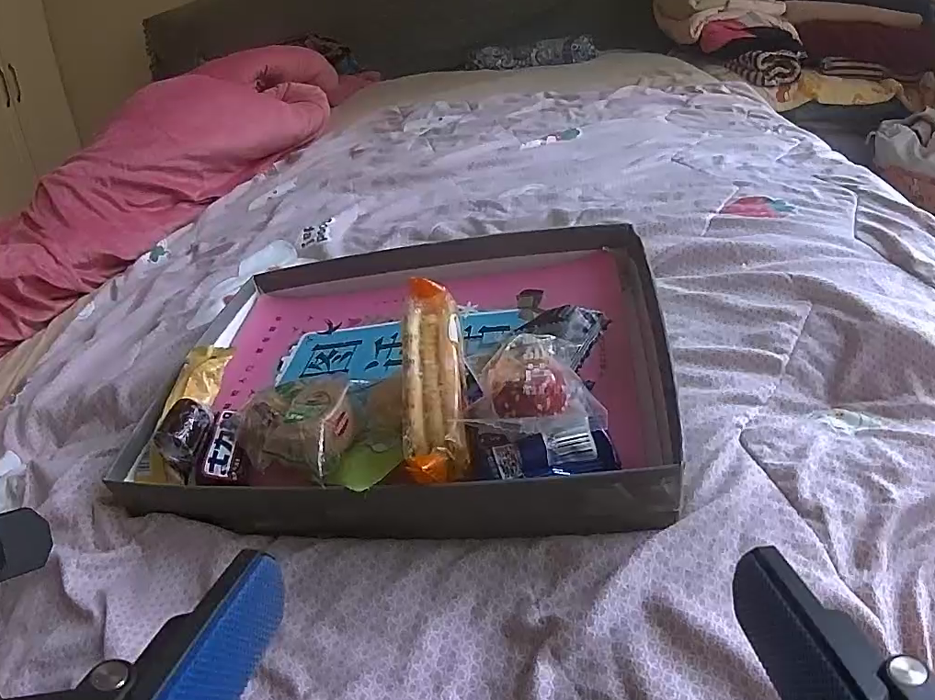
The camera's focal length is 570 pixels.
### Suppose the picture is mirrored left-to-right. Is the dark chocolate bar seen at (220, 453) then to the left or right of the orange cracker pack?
right

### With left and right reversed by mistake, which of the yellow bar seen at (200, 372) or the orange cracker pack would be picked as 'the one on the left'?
the orange cracker pack

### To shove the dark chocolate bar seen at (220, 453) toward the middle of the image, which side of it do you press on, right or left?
left

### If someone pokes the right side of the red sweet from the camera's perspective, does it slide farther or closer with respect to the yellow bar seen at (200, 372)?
closer

